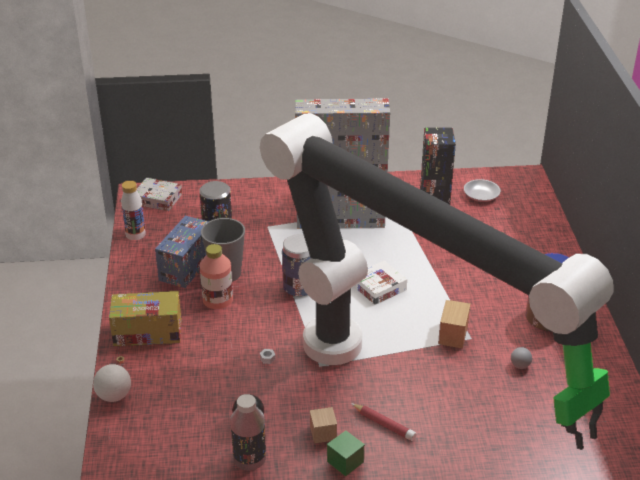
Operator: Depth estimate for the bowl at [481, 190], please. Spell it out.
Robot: Eight feet
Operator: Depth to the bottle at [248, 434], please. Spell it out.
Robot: Six feet
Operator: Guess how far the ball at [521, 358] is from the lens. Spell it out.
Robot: Six feet
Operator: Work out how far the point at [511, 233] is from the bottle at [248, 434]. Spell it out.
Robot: Three feet
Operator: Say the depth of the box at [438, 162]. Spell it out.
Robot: Seven feet
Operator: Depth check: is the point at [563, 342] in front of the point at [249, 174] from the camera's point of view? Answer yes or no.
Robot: Yes
